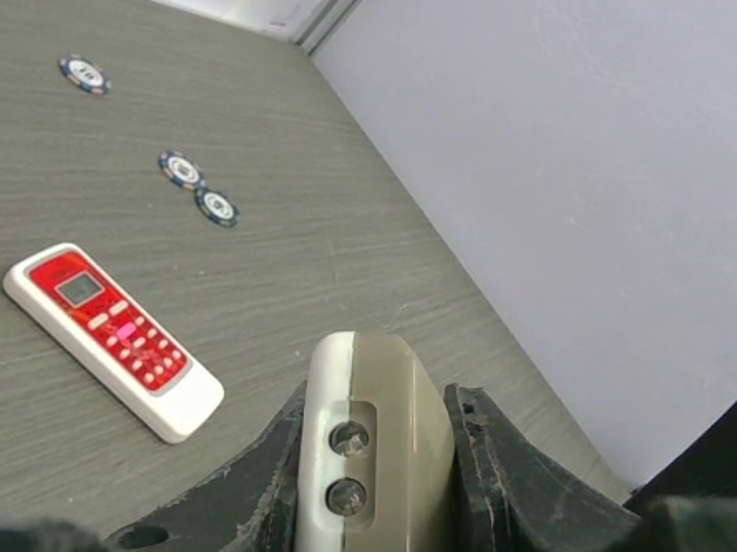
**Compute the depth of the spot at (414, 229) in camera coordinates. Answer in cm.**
84.2

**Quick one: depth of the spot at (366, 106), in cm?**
96.3

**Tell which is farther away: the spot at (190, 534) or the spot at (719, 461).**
spot at (719, 461)

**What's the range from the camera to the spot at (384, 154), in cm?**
92.8

